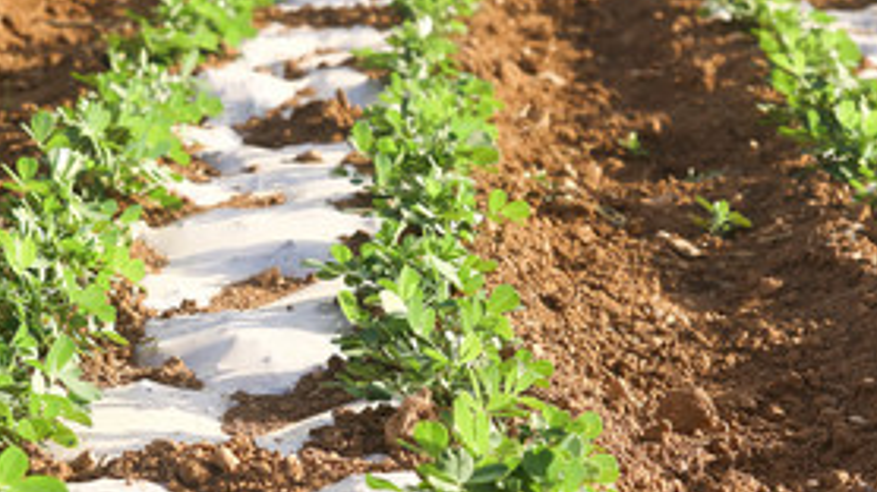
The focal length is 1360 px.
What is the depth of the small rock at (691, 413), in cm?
408.6
